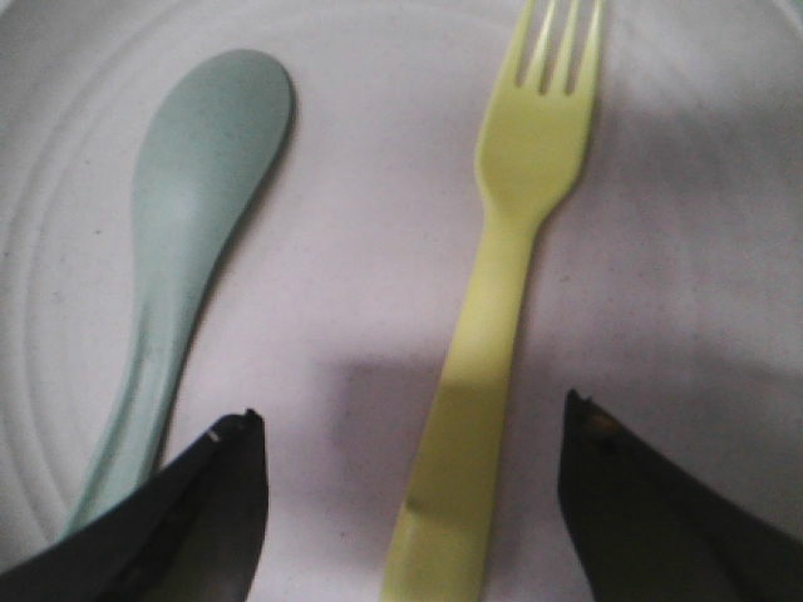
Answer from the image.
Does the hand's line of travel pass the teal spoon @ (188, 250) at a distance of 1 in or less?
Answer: No
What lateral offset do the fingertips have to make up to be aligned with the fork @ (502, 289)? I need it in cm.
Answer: 2.2 cm to the right
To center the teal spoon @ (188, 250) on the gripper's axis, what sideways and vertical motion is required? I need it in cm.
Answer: 5.4 cm to the left; 2.6 cm up
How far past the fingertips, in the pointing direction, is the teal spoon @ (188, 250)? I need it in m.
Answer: 0.046 m
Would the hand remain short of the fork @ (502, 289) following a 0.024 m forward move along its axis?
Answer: Yes
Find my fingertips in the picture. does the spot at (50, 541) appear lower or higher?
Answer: Lower
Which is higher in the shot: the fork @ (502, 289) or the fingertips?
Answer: The fork @ (502, 289)
